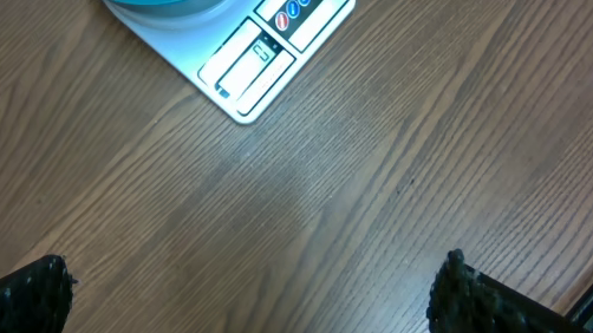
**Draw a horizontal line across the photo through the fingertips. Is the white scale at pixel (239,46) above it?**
Yes.

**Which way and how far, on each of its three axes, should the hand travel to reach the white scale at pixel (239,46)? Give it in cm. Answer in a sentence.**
It's 1.5 centimetres to the left, 0.2 centimetres up and 25.6 centimetres forward.

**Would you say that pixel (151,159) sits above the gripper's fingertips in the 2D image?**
Yes.

